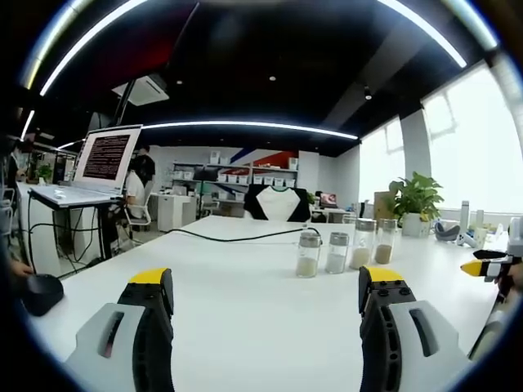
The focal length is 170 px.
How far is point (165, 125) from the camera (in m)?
3.617
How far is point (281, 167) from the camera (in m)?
5.205
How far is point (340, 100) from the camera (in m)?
2.572
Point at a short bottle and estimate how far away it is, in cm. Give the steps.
Location: (307, 253)
Opposite edges: (298, 252), (319, 256)
Apparent span = √((319 - 298)² + (256 - 252)²) = 21 px
Actual span ≈ 4.2 cm
Distance from the camera = focal length × actual span / apparent span = 170 × 4.2 / 21 = 34.0 cm
